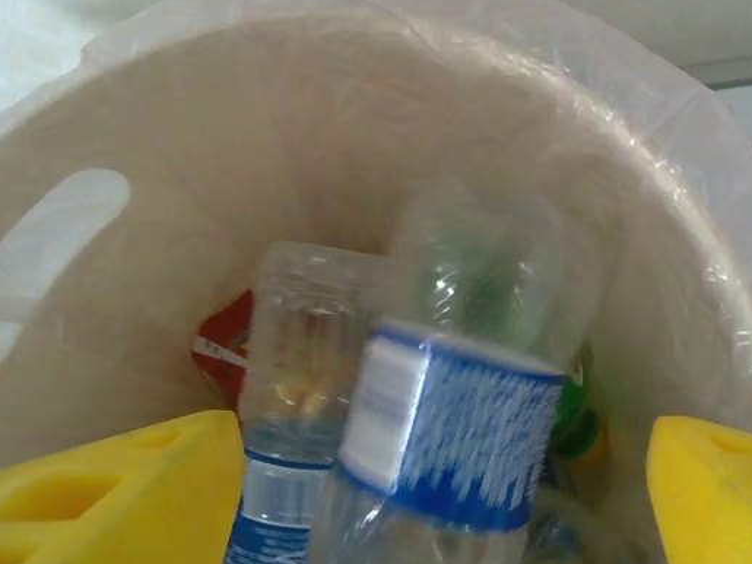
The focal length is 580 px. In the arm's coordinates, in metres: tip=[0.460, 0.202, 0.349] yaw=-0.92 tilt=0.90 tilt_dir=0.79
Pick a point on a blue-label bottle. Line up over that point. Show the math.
Blue-label bottle: pixel (450, 439)
Where the gripper would land: (484, 464)
Offset right in the picture ≈ -0.009 m
Offset up in the picture ≈ 0.005 m
Picture right, in the arm's axes = (cos(yaw), sin(yaw)) = (cos(-0.92), sin(-0.92)) = (0.606, -0.796)
Picture up, in the arm's axes = (-sin(yaw), cos(yaw)) = (0.796, 0.606)
Move = offset right × picture right + offset up × picture up = -0.009 × (0.606, -0.796) + 0.005 × (0.796, 0.606) = (-0.001, 0.010) m
New position = tip + move = (0.460, 0.202) + (-0.001, 0.010) = (0.459, 0.212) m
Distance to move = √((-0.001)² + 0.010²) = 0.010 m
Lined up to begin with (within 0.02 m)? 0.010 < 0.02, so yes
